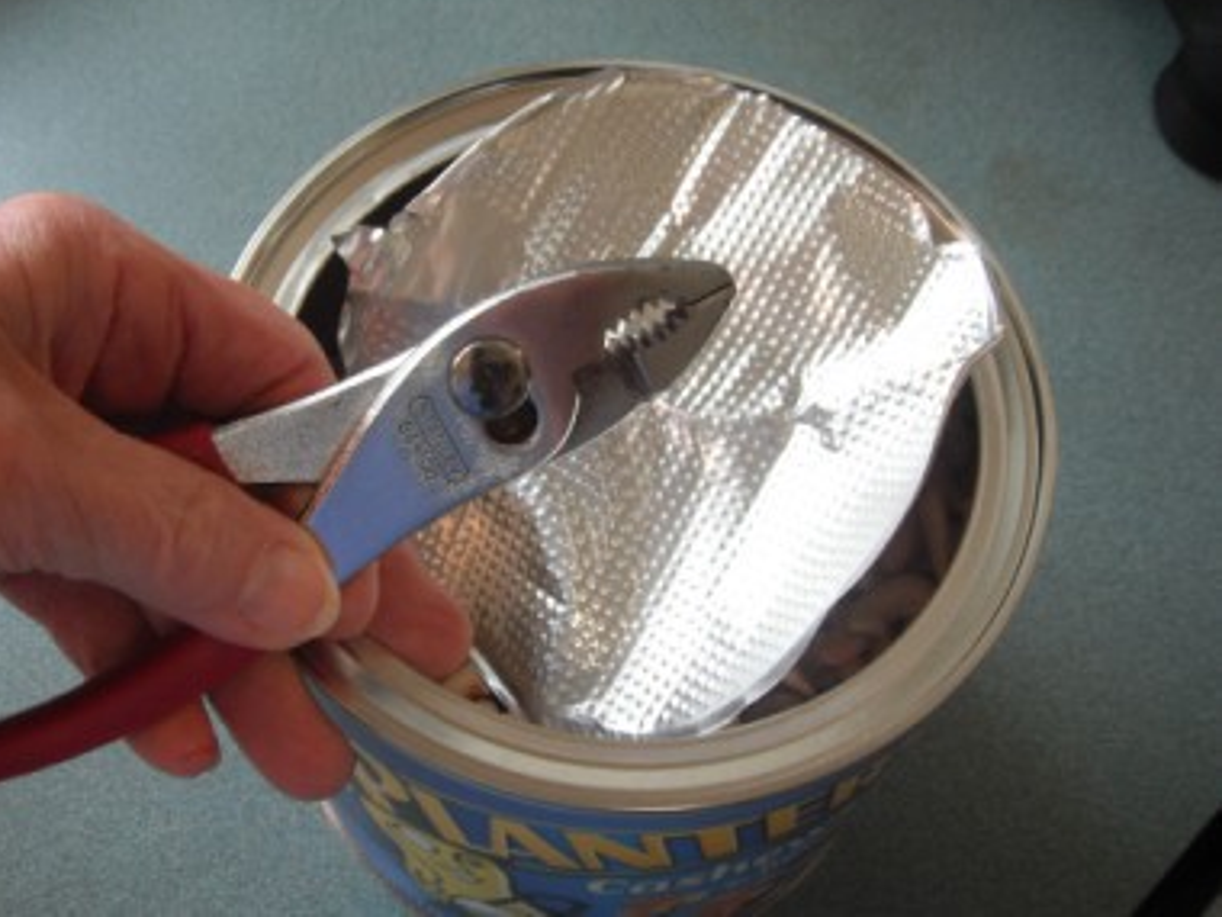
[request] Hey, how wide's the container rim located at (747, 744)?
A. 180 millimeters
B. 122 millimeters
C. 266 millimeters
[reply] B
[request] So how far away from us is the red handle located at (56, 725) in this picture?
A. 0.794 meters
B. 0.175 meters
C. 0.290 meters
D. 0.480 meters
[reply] C
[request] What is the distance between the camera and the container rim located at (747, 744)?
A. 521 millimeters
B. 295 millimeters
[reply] B
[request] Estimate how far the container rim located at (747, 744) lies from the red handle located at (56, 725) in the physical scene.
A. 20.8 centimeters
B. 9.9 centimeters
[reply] B
